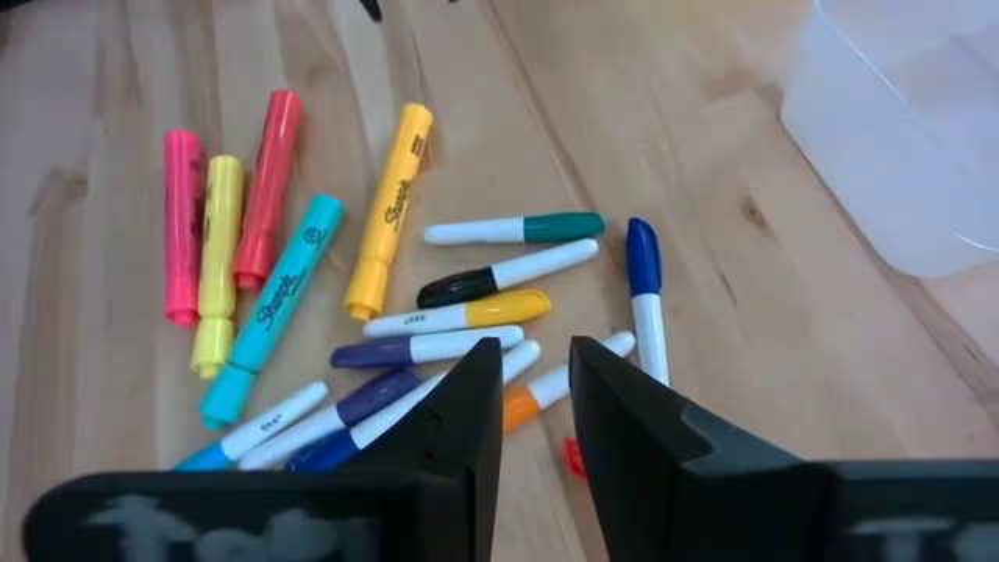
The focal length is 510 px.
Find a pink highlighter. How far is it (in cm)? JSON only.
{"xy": [184, 153], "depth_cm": 28.6}
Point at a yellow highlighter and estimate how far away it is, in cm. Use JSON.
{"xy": [369, 281], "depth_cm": 23.8}
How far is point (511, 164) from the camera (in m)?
0.272
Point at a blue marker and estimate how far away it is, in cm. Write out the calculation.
Location: (227, 397)
Edge pixels: (210, 428), (330, 197)
Apparent span = sqrt((330 - 210)^2 + (428 - 197)^2) = 260 px
Real span: about 12.2 cm
Depth = focal length * real span / apparent span = 510 * 12.2 / 260 = 23.9 cm
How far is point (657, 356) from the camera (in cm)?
21.5
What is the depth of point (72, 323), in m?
0.272
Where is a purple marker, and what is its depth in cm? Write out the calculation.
Location: (411, 350)
Edge pixels: (331, 358), (523, 338)
Apparent span = sqrt((523 - 331)^2 + (358 - 338)^2) = 193 px
Real span: about 8.8 cm
Depth = focal length * real span / apparent span = 510 * 8.8 / 193 = 23.3 cm
